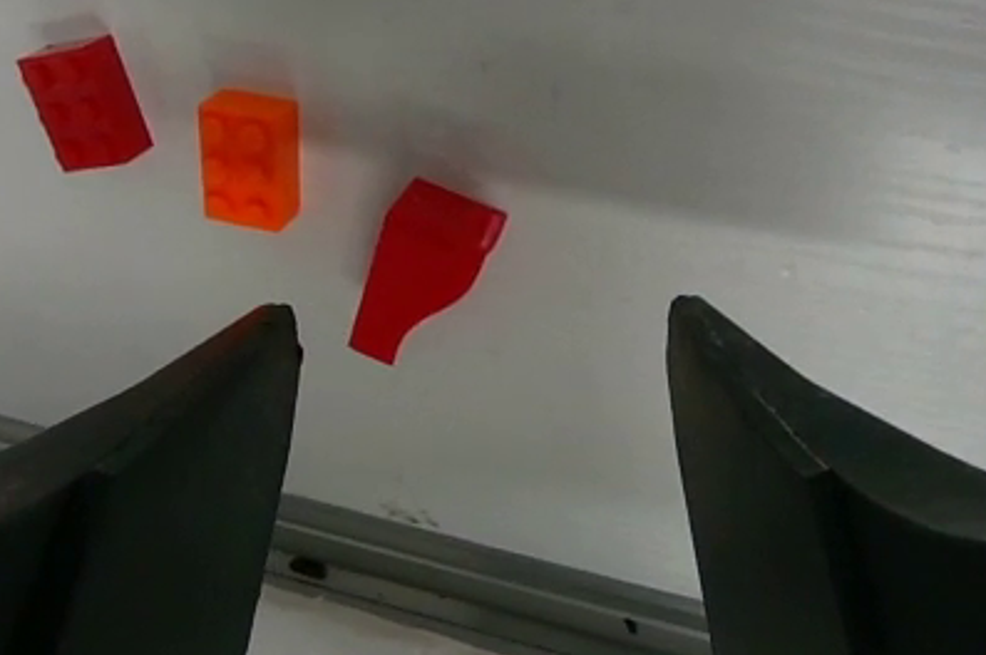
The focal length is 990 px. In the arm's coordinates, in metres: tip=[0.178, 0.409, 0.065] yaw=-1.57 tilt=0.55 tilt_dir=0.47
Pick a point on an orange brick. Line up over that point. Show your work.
Orange brick: at (249, 135)
Where the gripper would land: (541, 225)
Gap right in the image ≈ -0.052 m
Gap up in the image ≈ 0.017 m
Image right, in the arm's axes = (cos(yaw), sin(yaw)) = (cos(-1.57), sin(-1.57)) = (0.001, -1.000)
Image up, in the arm's axes = (-sin(yaw), cos(yaw)) = (1.000, 0.001)
Move = gap right × image right + gap up × image up = -0.052 × (0.001, -1.000) + 0.017 × (1.000, 0.001) = (0.017, 0.052) m
Target = tip + move = (0.178, 0.409) + (0.017, 0.052) = (0.195, 0.461) m
Distance to move = √(0.017² + 0.052²) = 0.055 m
Lined up before moving (within 0.02 m)? 0.055 ≥ 0.02, so no
